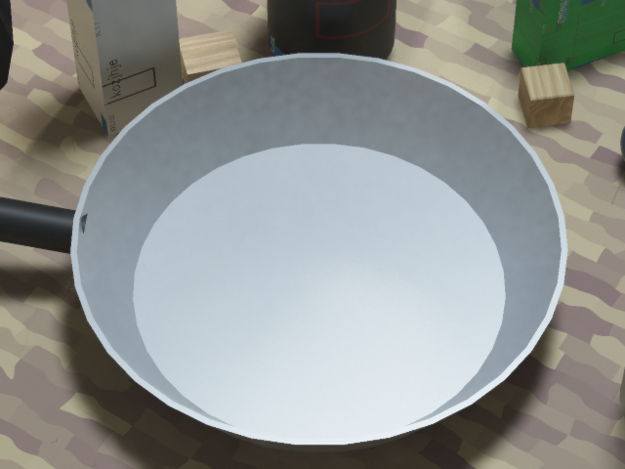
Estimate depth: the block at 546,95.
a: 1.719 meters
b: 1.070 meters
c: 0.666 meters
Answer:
b
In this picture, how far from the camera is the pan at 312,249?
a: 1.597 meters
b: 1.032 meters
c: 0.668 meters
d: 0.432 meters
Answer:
b
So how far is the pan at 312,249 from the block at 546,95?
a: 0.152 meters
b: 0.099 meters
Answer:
a
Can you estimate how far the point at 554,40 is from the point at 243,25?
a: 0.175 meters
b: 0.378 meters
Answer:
a
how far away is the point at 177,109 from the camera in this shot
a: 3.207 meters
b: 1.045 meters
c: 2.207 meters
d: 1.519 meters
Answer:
b
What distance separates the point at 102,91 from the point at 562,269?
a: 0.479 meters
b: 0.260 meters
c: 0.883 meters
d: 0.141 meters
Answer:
b
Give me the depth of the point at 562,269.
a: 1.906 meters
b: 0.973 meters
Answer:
b
